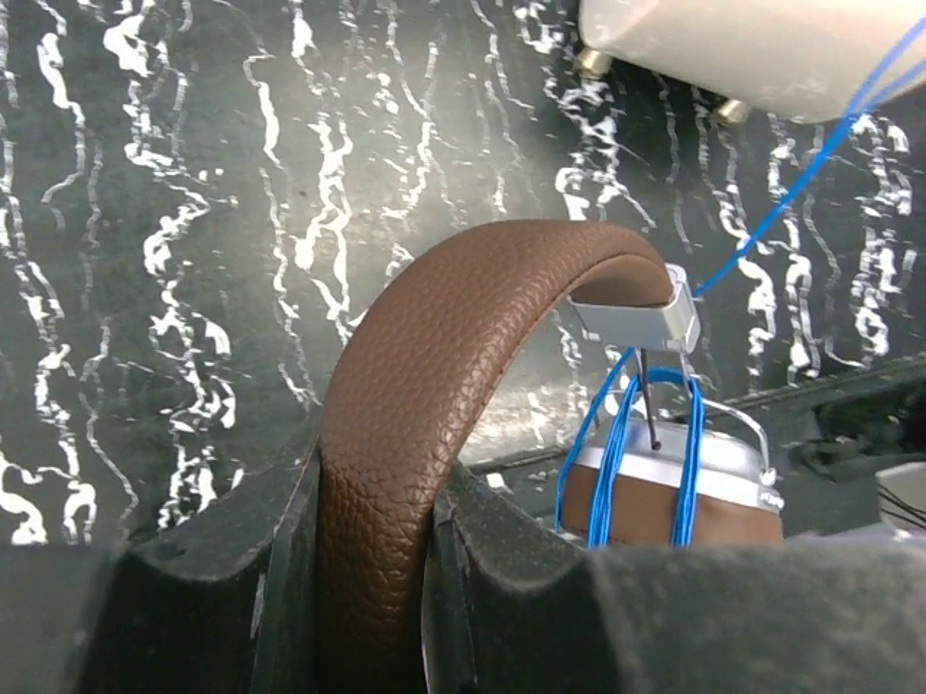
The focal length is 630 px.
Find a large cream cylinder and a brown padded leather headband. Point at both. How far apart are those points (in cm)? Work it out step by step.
Large cream cylinder: at (783, 54), depth ≈ 35.9 cm
Brown padded leather headband: at (455, 314), depth ≈ 10.6 cm
Gap in the image plane ≈ 27.7 cm
Depth gap = 35.9 − 10.6 = 25.3 cm
Straight-line distance = √(gap in the image plane² + depth gap²) = √(27.7² + 25.3²) = 37.5 cm
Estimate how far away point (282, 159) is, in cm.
46.2
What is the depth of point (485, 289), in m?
0.107
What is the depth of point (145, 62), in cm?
44.6
